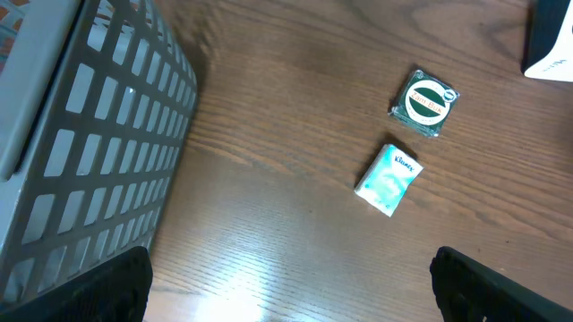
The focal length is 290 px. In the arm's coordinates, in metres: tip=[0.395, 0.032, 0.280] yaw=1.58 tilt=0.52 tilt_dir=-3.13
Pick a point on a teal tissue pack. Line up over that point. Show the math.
Teal tissue pack: at (395, 170)
Spot straight below the gripper: (288, 201)
Error right in the image ≈ 0.127 m
Error up in the image ≈ 0.042 m
Image right, in the arm's axes = (cos(yaw), sin(yaw)) = (cos(1.58), sin(1.58)) = (-0.009, 1.000)
Image up, in the arm's axes = (-sin(yaw), cos(yaw)) = (-1.000, -0.009)
Move = error right · image right + error up · image up = 0.127 · (-0.009, 1.000) + 0.042 · (-1.000, -0.009) = (-0.043, 0.127) m
New position = tip + move = (0.395, 0.032) + (-0.043, 0.127) = (0.352, 0.159) m
Length of the move = √((-0.043)² + 0.127²) = 0.134 m
Already lined up (within 0.02 m)? 0.134 ≥ 0.02, so no
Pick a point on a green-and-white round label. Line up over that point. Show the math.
Green-and-white round label: at (428, 97)
Spot straight below the gripper: (288, 201)
Error right in the image ≈ 0.171 m
Error up in the image ≈ 0.131 m
Image right, in the arm's axes = (cos(yaw), sin(yaw)) = (cos(1.58), sin(1.58)) = (-0.009, 1.000)
Image up, in the arm's axes = (-sin(yaw), cos(yaw)) = (-1.000, -0.009)
Move = error right · image right + error up · image up = 0.171 · (-0.009, 1.000) + 0.131 · (-1.000, -0.009) = (-0.133, 0.170) m
New position = tip + move = (0.395, 0.032) + (-0.133, 0.170) = (0.262, 0.202) m
Length of the move = √((-0.133)² + 0.170²) = 0.216 m
Already lined up (within 0.02 m)? 0.216 ≥ 0.02, so no
